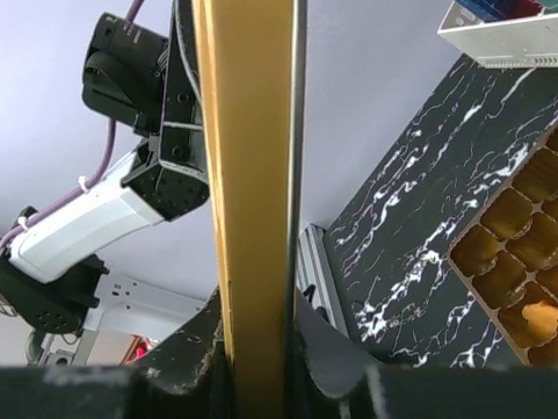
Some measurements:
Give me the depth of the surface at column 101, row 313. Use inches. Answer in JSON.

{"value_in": 20.4}

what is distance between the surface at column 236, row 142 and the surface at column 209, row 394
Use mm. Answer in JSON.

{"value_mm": 44}

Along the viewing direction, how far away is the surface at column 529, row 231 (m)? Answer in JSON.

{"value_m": 0.388}

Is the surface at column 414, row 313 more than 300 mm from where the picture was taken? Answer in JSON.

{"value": true}

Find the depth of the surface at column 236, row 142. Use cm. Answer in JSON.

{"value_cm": 6.7}

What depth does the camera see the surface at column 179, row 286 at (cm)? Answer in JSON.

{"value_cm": 95.1}

